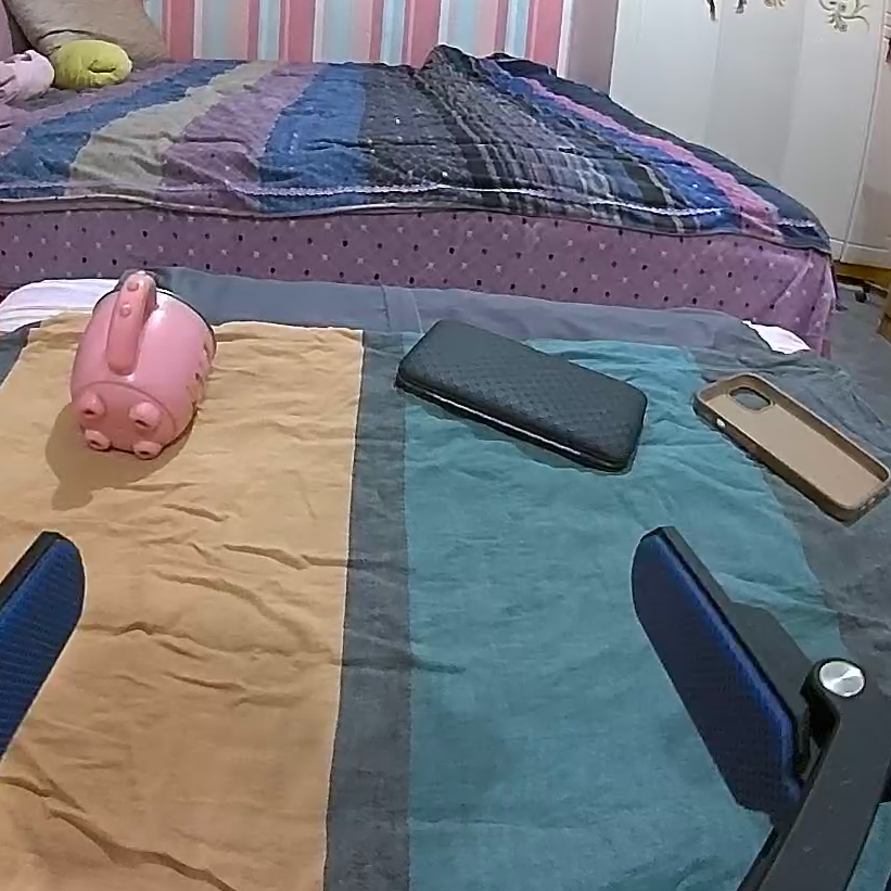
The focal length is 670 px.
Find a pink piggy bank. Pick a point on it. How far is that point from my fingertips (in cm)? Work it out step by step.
Where the fingertips would meet: at (352, 526), depth ≈ 13.1 cm
Pink piggy bank: at (145, 353), depth ≈ 33.5 cm
Forward = object depth - fingertip depth = 33.5 - 13.1 = 20.4 cm
Right of the fingertips ≈ -10.6 cm
Down from the fingertips ≈ -3.4 cm
Total distance = sqrt(forward^2 + right^2 + down^2) = sqrt(20.4^2 + (-10.6)^2 + (-3.4)^2) = 23.2 cm
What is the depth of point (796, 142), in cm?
208.9
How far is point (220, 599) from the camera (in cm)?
27.0
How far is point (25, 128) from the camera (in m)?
1.118
